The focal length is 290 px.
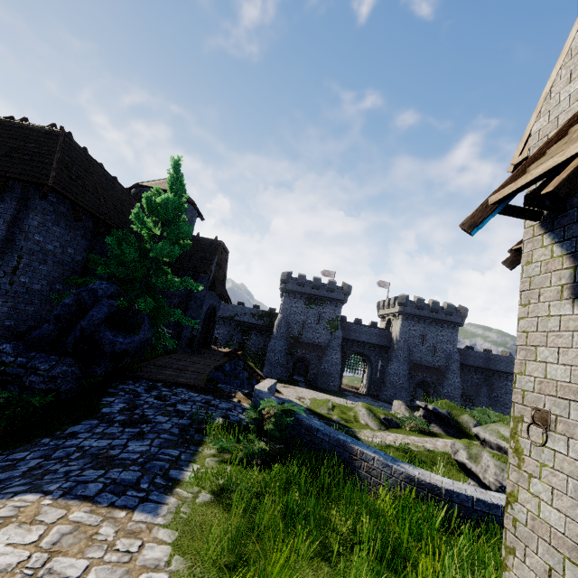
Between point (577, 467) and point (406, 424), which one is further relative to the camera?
point (406, 424)

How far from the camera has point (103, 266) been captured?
37.4ft

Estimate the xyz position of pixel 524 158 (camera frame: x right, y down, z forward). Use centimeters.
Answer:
(361, -200, 443)

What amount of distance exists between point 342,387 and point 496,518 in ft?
165

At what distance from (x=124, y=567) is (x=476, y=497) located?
5.09 metres

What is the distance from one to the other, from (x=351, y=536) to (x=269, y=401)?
313 cm

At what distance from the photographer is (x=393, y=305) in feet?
165

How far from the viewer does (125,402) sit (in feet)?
26.8

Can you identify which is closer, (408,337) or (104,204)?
(104,204)

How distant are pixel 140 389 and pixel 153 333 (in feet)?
11.7

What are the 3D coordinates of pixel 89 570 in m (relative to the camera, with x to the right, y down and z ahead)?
(-1.96, 2.77, 2.84)

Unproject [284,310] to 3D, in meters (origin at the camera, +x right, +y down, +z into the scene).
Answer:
(-0.81, 3.47, 47.28)

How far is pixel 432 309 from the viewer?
47469mm

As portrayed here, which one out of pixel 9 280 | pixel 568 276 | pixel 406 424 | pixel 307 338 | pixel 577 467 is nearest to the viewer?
pixel 577 467

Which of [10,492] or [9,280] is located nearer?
[10,492]

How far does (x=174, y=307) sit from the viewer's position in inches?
838

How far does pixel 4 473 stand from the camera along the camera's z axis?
4840mm

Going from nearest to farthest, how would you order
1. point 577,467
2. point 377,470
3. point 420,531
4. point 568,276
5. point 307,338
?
point 577,467 < point 568,276 < point 420,531 < point 377,470 < point 307,338

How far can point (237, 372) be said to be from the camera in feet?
55.4

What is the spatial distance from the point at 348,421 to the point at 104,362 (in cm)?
1421

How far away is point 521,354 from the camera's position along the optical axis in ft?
12.5

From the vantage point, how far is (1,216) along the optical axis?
9.52 meters

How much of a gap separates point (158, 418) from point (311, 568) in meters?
5.25
